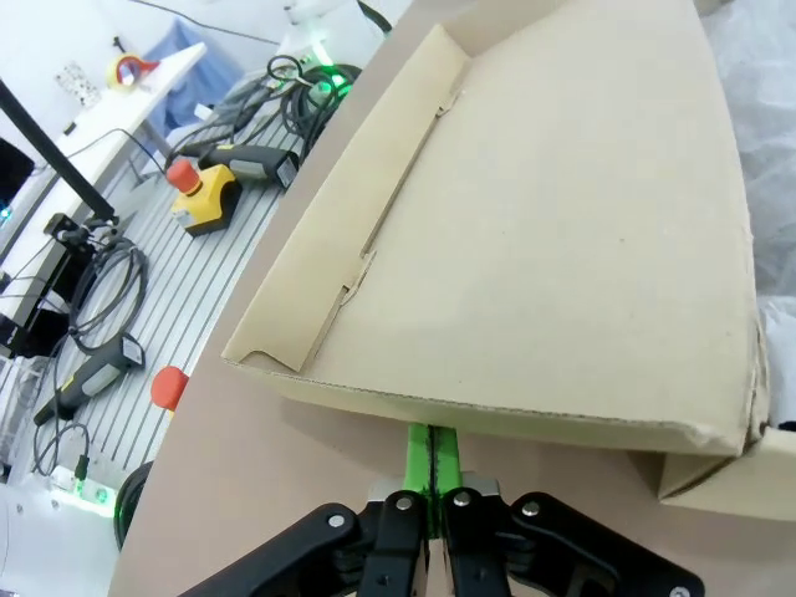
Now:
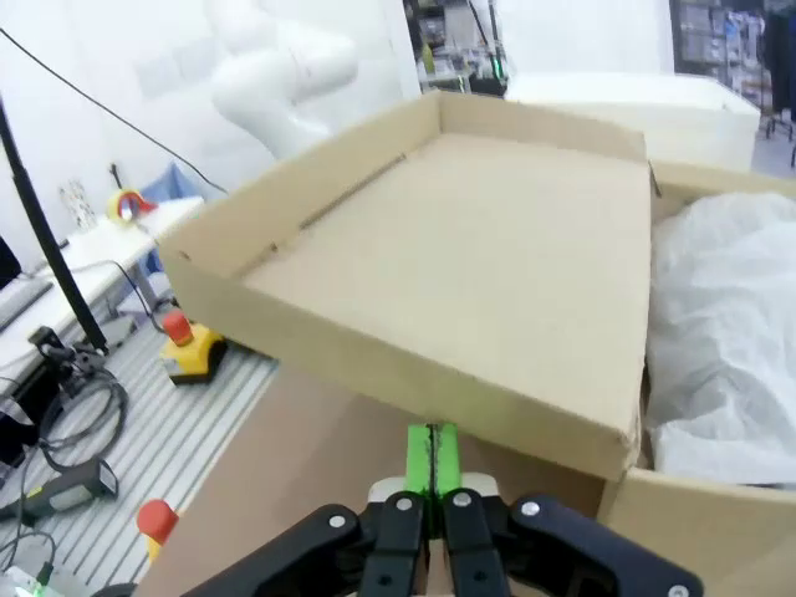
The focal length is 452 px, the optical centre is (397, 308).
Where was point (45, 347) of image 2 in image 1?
[60, 234]
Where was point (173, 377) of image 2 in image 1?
[188, 229]
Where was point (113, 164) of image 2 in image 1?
[116, 37]
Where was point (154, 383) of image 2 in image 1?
[172, 239]
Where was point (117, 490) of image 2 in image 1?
[144, 360]
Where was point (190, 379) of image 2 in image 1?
[207, 228]
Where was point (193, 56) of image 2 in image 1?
out of view
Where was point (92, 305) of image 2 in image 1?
[103, 177]
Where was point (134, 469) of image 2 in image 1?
[159, 333]
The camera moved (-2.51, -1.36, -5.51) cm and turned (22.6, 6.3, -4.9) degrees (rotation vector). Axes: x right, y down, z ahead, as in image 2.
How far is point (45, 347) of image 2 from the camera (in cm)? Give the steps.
Same point in image 1: (60, 234)
Lens distortion: too large to triangulate
Depth ≈ 62.1 cm
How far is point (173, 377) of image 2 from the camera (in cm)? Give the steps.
Same point in image 1: (188, 229)
Lens distortion: too large to triangulate
Depth ≈ 62.5 cm
